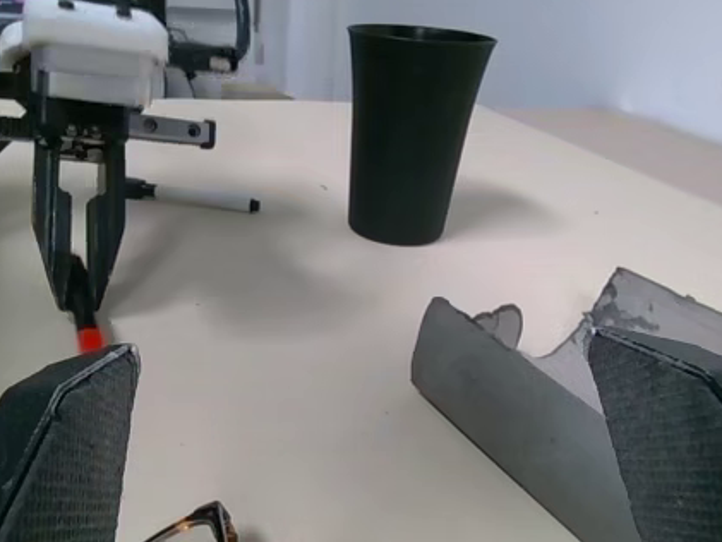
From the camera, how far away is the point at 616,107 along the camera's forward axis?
91.1 centimetres

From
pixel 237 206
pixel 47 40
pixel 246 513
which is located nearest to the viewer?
pixel 246 513

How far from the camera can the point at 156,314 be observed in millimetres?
298

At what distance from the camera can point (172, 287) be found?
1.065 ft

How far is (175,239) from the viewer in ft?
1.24

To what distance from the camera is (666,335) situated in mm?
290

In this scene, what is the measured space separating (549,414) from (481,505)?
0.118ft

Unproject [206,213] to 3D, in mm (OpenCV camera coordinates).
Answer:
(-96, -36, 422)

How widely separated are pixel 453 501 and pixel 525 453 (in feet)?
0.09

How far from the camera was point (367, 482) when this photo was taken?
21.7 cm

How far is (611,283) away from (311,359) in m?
0.14

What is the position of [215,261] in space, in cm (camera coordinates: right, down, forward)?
(-7.7, -0.5, 35.9)

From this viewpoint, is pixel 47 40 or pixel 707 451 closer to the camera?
pixel 707 451

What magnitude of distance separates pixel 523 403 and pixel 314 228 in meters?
0.23

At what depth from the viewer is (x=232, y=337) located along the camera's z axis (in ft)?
0.95

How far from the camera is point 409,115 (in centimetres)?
37.2

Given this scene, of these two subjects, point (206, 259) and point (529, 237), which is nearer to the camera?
point (206, 259)

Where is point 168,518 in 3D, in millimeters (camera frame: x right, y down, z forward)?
(-56, 73, 192)

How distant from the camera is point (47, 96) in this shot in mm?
267

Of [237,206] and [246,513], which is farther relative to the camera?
[237,206]

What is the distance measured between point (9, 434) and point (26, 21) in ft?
0.76

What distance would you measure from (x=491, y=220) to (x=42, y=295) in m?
0.29

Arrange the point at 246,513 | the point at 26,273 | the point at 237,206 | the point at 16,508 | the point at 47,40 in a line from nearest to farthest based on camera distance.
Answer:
the point at 16,508 → the point at 246,513 → the point at 47,40 → the point at 26,273 → the point at 237,206
